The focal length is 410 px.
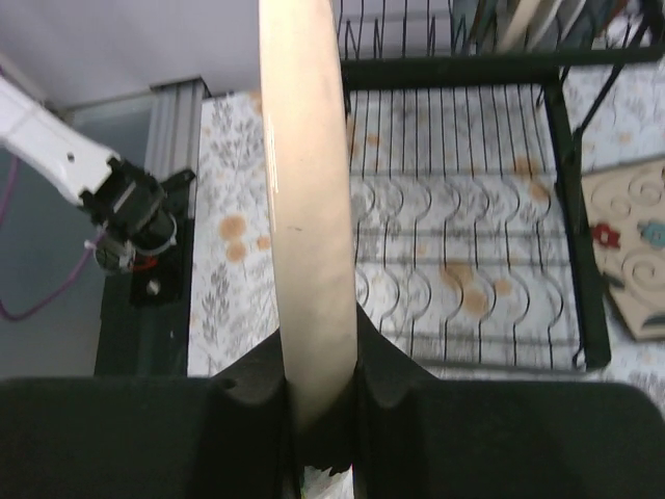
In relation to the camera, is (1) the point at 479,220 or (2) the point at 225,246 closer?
(1) the point at 479,220

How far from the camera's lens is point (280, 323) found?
79 mm

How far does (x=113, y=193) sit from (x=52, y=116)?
9.3 centimetres

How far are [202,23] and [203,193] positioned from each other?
0.27 meters

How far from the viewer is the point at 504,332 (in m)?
0.45

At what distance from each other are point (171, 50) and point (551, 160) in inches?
23.49

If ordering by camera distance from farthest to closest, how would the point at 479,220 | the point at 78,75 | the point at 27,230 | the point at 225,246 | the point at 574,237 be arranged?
the point at 78,75 > the point at 27,230 > the point at 225,246 > the point at 479,220 > the point at 574,237

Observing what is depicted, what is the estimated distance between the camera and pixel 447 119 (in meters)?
0.58

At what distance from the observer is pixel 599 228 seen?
1.577 ft

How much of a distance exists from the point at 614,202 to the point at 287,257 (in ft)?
1.84

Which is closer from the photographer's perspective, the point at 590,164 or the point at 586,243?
the point at 586,243

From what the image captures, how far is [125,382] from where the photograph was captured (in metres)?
0.04

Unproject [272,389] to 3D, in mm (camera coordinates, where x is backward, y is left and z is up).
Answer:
(-70, 10, -23)

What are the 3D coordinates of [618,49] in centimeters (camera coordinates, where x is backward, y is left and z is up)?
(-29.0, -20.5, 14.7)

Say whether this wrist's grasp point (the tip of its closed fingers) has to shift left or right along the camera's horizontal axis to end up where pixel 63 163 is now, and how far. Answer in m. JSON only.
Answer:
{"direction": "left", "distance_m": 0.275}

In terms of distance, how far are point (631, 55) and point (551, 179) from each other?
0.792ft

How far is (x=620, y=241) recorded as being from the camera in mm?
472

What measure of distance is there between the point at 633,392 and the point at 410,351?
43.9cm

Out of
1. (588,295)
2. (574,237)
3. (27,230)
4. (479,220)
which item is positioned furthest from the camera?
(27,230)

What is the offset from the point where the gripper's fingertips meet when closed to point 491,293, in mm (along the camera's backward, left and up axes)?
(-323, -186, -27)

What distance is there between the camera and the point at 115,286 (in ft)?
1.82

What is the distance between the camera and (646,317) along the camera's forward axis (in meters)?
0.43

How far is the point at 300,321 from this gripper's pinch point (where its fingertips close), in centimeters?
7.1

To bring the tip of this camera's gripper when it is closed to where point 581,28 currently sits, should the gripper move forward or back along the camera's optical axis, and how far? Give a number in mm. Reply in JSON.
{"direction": "forward", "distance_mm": 143}

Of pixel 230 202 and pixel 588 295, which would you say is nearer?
pixel 588 295

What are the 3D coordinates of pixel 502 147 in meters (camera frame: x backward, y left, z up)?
(-0.548, -0.229, 0.144)

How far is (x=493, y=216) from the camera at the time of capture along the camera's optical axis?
507mm
